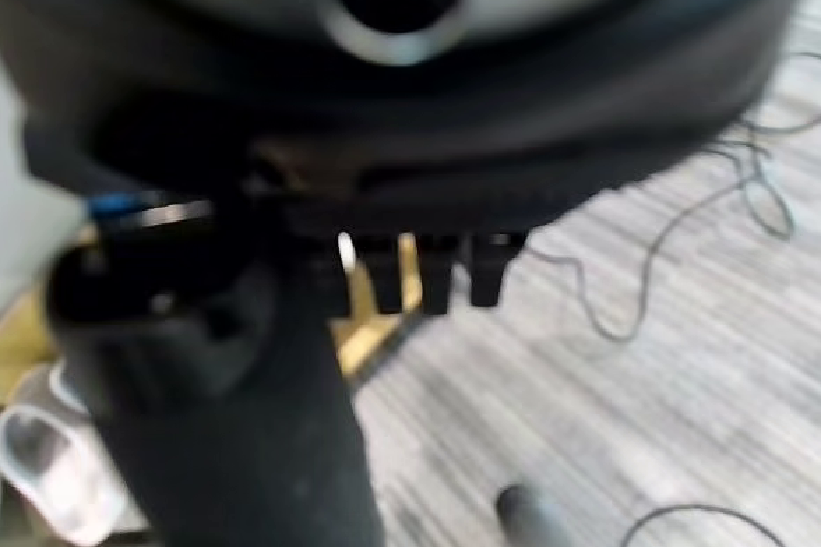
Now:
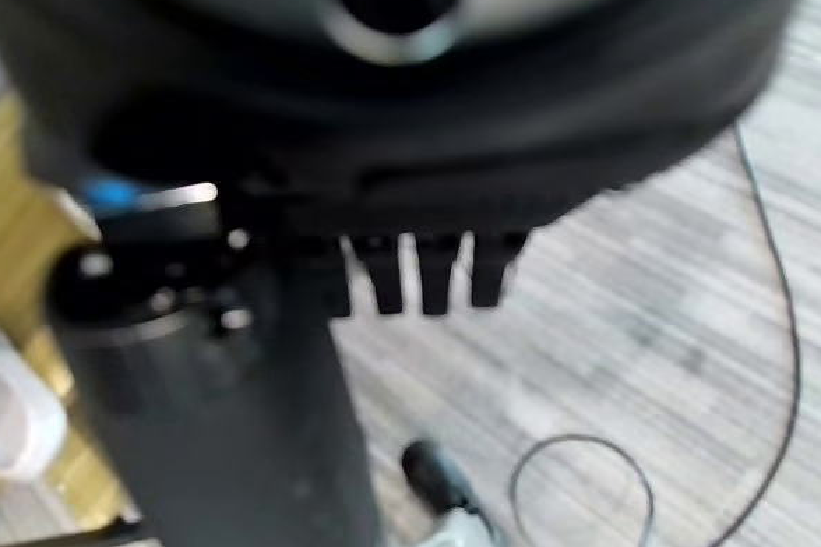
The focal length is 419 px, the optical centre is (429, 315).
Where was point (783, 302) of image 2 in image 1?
out of view
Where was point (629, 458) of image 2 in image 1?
[776, 541]
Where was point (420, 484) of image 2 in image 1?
[518, 533]
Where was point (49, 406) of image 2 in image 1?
hidden
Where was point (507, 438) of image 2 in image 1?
[621, 498]
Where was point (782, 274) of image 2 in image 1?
out of view
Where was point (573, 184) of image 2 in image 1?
on the gripper
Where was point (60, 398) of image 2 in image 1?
hidden
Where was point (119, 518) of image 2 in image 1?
hidden
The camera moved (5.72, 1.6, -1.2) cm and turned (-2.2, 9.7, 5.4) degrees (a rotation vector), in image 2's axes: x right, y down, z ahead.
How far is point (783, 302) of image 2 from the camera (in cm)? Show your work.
Match in image 1: out of view, so can't triangulate
Depth by eye: about 52.8 cm
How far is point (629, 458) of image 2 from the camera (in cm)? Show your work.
Match in image 1: (776, 541)
Lens distortion: small
Without the rotation = (776, 541) rotated by (2.2, -9.7, -5.4) degrees = (681, 471)
Parallax in x = 681 - 629 = 52 px
Pixels from centre = 681 - 429 = 252 px
Depth = (focal length * move right - pixels from centre * move ahead) / parallax = (419 * 5.72 - 252 * (-1.2)) / 52 = (2396.68 - (-302.4)) / 52 = 2699.08 / 52 = 51.9 cm
